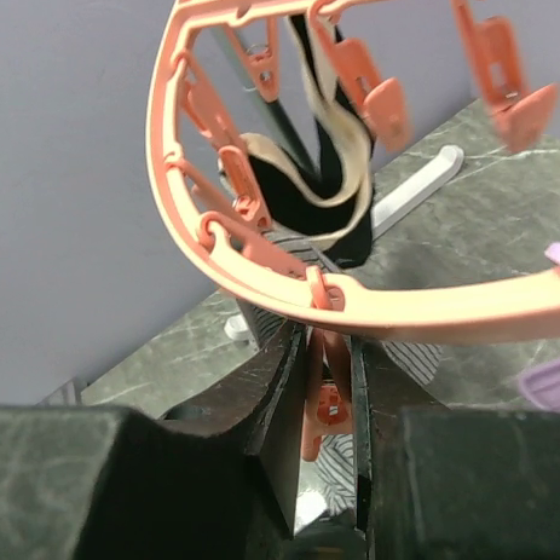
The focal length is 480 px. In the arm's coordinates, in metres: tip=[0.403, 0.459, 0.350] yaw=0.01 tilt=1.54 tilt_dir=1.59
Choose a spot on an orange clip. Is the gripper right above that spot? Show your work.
Orange clip: at (379, 99)
Spot straight below the gripper: (329, 326)
Error right in the picture ~ 0.025 m
Error up in the picture ~ 0.089 m
Picture right, in the arm's axes = (cos(yaw), sin(yaw)) = (cos(0.01), sin(0.01)) = (1.000, 0.010)
Picture up, in the arm's axes = (-sin(yaw), cos(yaw)) = (-0.010, 1.000)
Move = error right * picture right + error up * picture up = 0.025 * (1.000, 0.010) + 0.089 * (-0.010, 1.000) = (0.024, 0.089) m
Goal = tip + move = (0.403, 0.459) + (0.024, 0.089) = (0.427, 0.548) m
Distance to move = sqrt(0.024**2 + 0.089**2) = 0.092 m
Lined up (within 0.02 m)? 0.092 >= 0.02, so no
